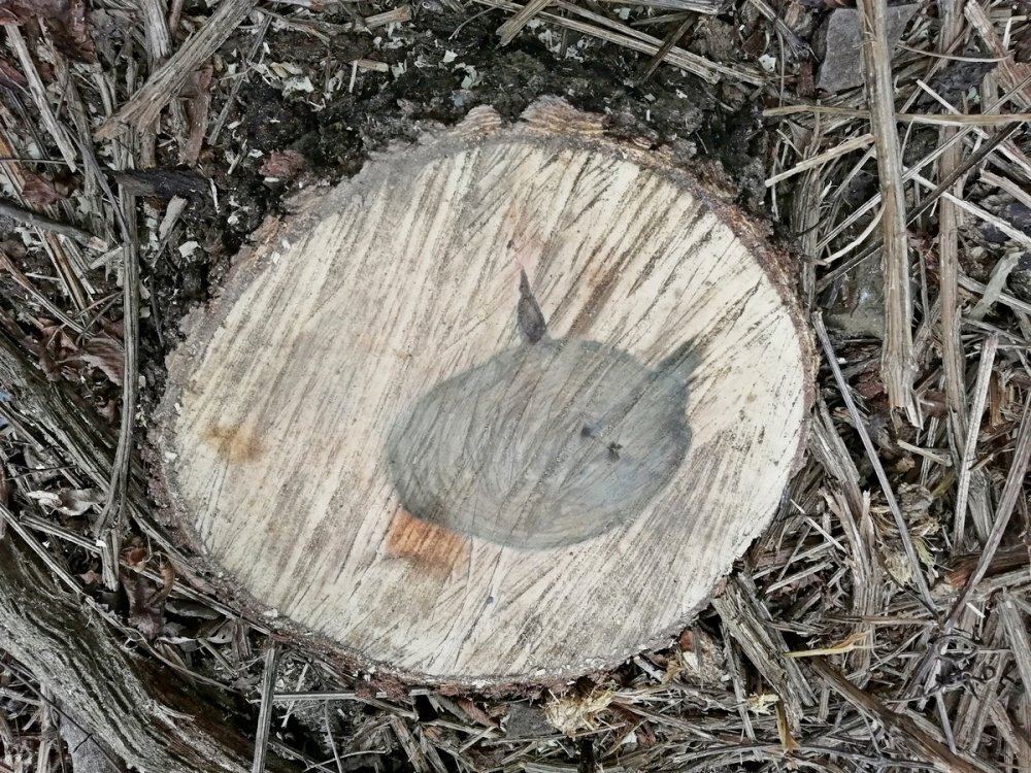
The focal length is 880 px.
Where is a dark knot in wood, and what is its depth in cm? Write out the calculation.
Location: (543, 443)
Endpoints: (391, 476), (684, 412)
Apparent size = √((684 - 391)² + (476 - 412)²) = 300 px
Real size ≈ 12.2 cm
Distance from the camera = focal length · real size / apparent size = 880 · 12.2 / 300 = 35.8 cm
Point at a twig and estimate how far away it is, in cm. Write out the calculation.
Location: (874, 462)
Endpoints: (815, 313), (932, 610)
Apparent size = √((932 - 815)² + (610 - 313)²) = 319 px
Real size ≈ 15.8 cm
Distance from the camera = focal length · real size / apparent size = 880 · 15.8 / 319 = 43.6 cm
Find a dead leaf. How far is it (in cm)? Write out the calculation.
Location: (146, 595)
Endpoints: (141, 547), (152, 640)
Apparent size = √((152 - 141)² + (640 - 547)²) = 94 px
Real size ≈ 4.6 cm
Distance from the camera = focal length · real size / apparent size = 880 · 4.6 / 94 = 43.1 cm
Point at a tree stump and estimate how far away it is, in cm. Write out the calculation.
Location: (491, 404)
Endpoints: (171, 502), (800, 316)
Apparent size = √((800 - 171)² + (502 - 316)²) = 656 px
Real size ≈ 26.2 cm
Distance from the camera = focal length · real size / apparent size = 880 · 26.2 / 656 = 35.1 cm
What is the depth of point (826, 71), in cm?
39.4
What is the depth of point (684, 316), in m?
0.35
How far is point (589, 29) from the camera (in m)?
0.38
